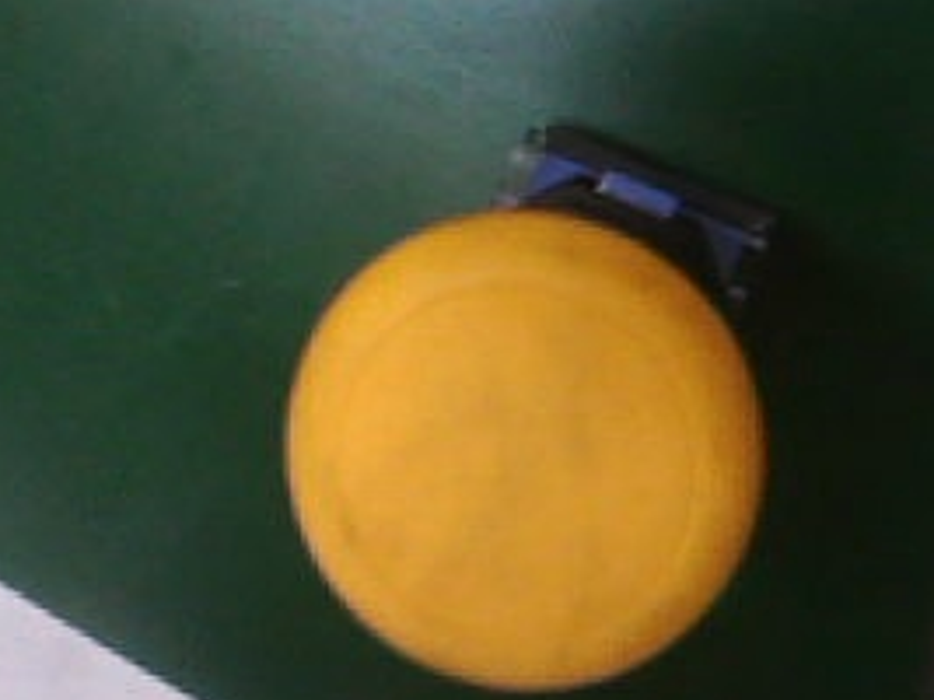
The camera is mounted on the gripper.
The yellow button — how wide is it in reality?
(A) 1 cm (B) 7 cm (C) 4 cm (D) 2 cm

C

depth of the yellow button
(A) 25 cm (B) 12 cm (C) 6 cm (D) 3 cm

B

